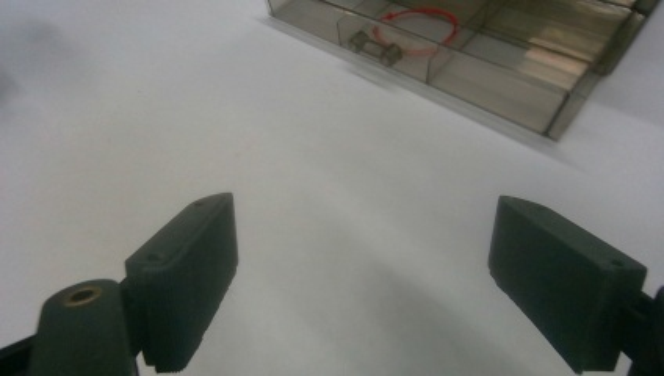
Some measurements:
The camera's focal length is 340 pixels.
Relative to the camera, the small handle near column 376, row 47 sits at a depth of 21.2 centimeters.
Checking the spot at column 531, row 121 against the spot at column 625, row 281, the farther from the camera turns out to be the spot at column 531, row 121.
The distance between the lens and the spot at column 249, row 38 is 26.4 centimeters.
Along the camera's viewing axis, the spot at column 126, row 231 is 18.2 centimeters out.
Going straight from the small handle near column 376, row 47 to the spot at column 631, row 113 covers 14.8 centimeters.
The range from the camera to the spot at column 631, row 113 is 18.7 centimeters.
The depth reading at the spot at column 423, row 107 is 20.5 centimeters.
